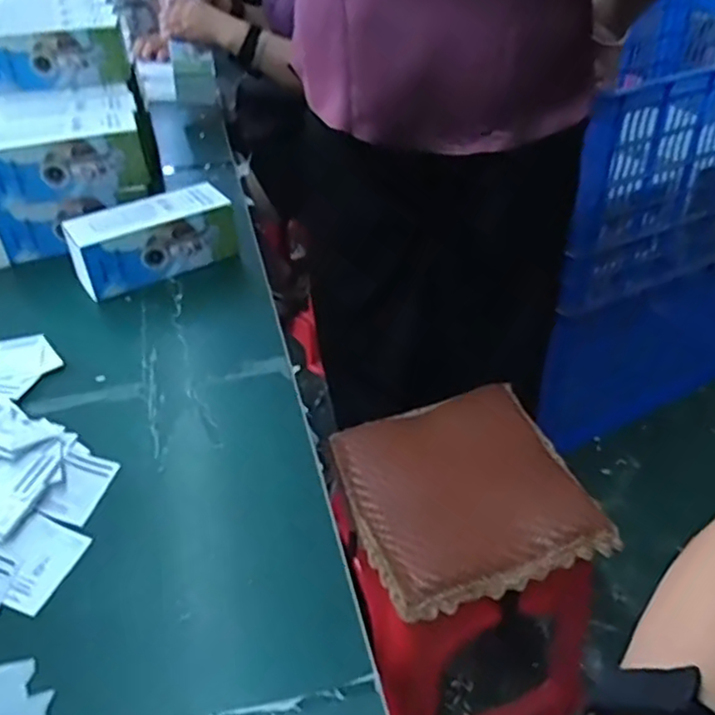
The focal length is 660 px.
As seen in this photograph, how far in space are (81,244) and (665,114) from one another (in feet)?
3.03

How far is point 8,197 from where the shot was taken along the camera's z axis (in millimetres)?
782

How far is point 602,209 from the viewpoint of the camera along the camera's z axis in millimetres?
1119

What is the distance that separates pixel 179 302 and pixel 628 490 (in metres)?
1.11

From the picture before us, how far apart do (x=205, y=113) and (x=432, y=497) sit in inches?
32.98

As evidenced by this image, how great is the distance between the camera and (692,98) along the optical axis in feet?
3.52

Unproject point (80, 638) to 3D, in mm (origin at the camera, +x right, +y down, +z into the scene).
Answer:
(-183, 185, 434)

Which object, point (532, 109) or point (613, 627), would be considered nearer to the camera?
point (532, 109)

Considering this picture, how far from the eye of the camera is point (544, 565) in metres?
0.77

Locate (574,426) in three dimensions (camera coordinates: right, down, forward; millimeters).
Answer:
(501, 158, 1520)

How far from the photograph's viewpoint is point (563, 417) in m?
1.52

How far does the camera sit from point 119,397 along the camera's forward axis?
62.1 cm

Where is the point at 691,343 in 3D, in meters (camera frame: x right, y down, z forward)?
(0.807, -0.033, 1.593)

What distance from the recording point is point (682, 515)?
140.4 centimetres

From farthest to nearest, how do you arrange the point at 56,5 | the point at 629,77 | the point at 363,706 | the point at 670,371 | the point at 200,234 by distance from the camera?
1. the point at 629,77
2. the point at 670,371
3. the point at 56,5
4. the point at 200,234
5. the point at 363,706

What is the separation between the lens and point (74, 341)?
0.70 metres

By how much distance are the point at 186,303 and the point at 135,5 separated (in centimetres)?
118.9

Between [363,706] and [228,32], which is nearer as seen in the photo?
[363,706]

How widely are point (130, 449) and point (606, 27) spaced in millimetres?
824

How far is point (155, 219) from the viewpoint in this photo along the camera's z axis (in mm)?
754

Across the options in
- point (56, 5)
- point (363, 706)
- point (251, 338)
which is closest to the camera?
point (363, 706)

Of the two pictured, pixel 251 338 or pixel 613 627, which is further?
pixel 613 627

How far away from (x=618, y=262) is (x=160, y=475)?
97.1 cm
